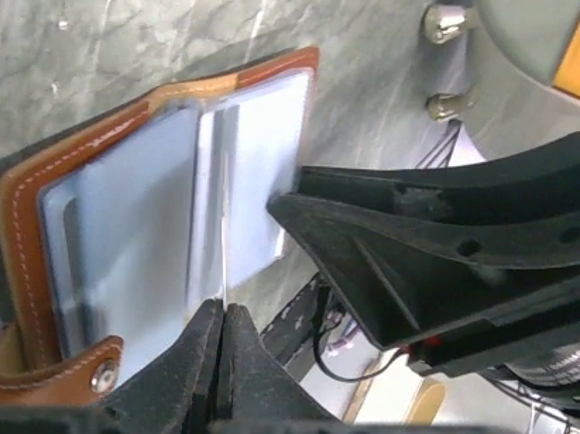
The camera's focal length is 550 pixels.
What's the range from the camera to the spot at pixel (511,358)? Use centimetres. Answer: 21.8
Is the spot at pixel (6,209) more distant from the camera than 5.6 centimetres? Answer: Yes
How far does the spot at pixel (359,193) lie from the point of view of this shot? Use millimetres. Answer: 244
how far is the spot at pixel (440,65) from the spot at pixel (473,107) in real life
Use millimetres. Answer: 52
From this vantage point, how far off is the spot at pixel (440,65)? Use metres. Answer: 0.509
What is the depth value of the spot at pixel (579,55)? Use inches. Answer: 13.5
